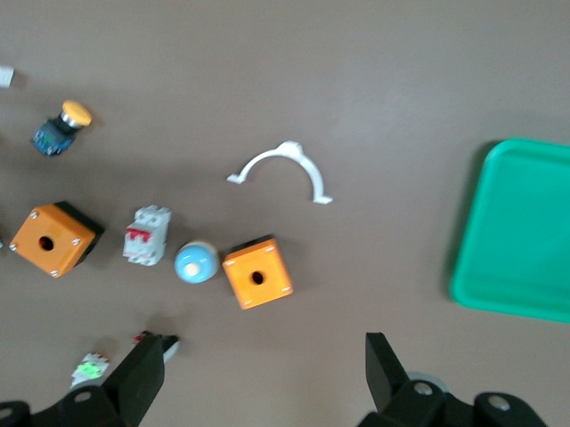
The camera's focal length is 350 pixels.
Q1. Quick check: if the gripper pushes 200 mm straight ahead, do the fingertips go beyond the white clip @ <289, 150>?
A1. No.

Q2. is the robot hand on the right or left of the white clip in this shot?
A2. Left.

Q3. Based on this photo, does the orange box @ <254, 266> appear right of the end effector?
A3. No.

